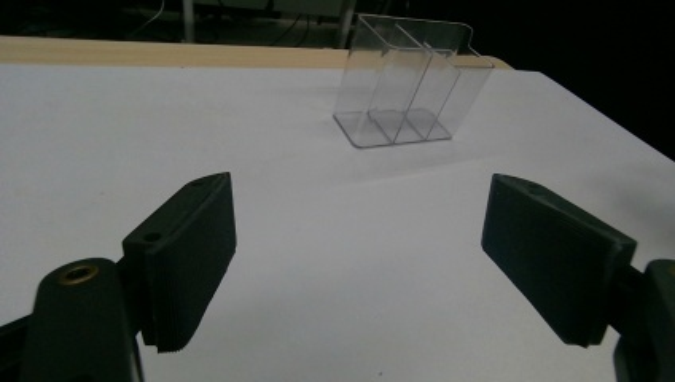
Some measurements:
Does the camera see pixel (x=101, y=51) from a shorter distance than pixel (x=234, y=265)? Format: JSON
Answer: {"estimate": false}
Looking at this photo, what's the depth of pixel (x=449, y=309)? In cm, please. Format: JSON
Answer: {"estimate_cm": 23.2}
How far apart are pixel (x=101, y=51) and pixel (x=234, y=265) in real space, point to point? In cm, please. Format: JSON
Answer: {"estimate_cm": 32.5}
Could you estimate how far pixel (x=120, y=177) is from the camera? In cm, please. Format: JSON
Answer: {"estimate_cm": 24.4}
